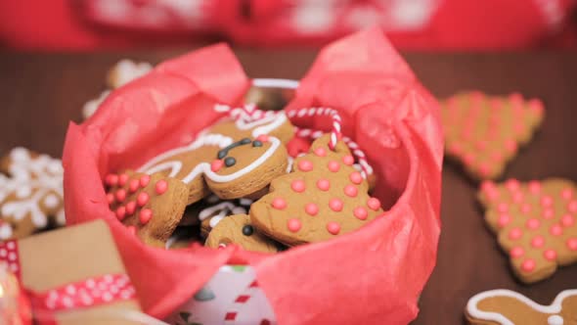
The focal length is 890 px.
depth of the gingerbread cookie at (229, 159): 427 mm
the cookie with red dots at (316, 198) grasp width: 56 mm
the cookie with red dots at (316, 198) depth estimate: 418 mm
